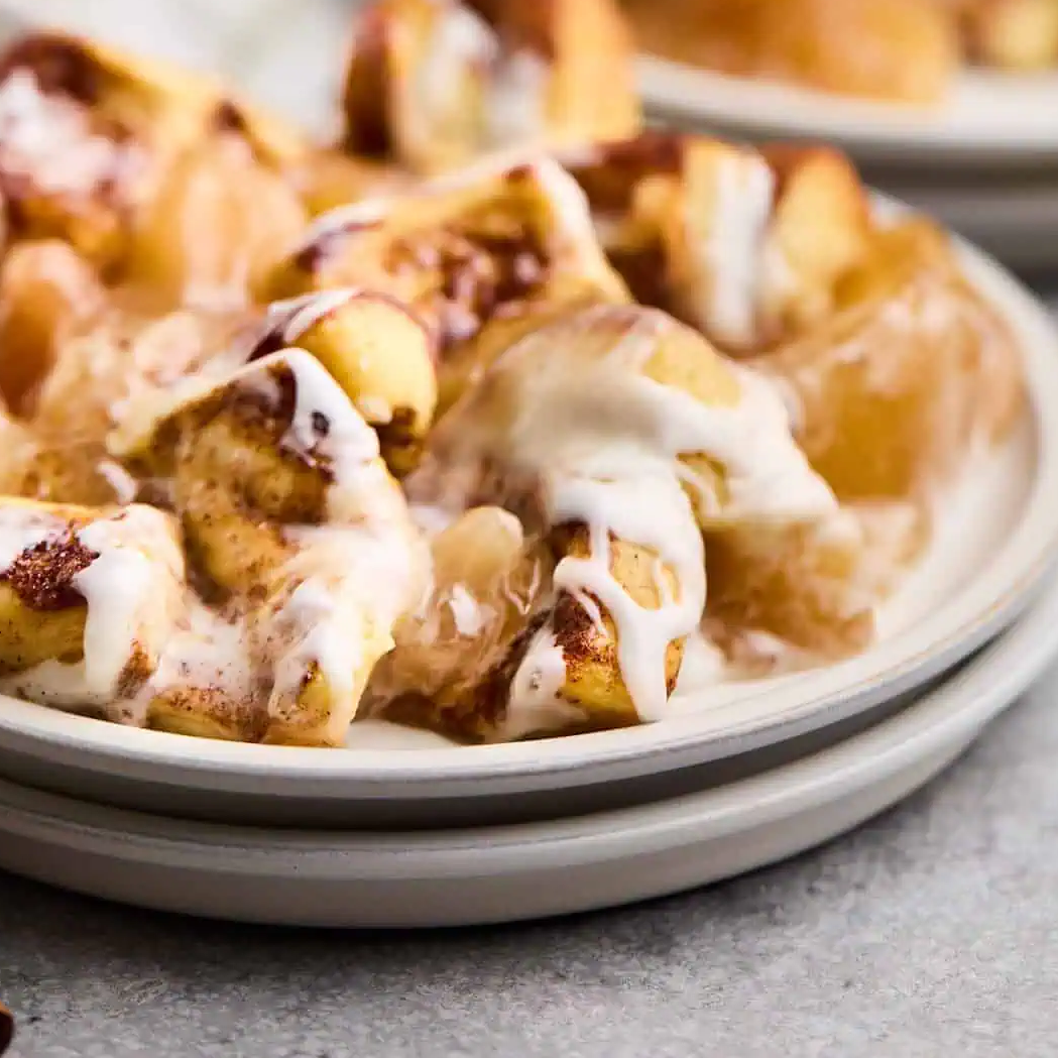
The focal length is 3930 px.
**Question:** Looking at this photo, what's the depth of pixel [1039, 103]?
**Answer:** Around 72.0 cm.

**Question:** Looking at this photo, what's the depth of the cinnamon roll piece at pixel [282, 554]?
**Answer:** Around 50.3 cm.

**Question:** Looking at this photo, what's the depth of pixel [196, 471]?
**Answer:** Around 51.3 cm.

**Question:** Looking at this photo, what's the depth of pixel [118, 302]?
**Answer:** Around 55.4 cm.

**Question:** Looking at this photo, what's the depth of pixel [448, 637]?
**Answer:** Around 50.6 cm.

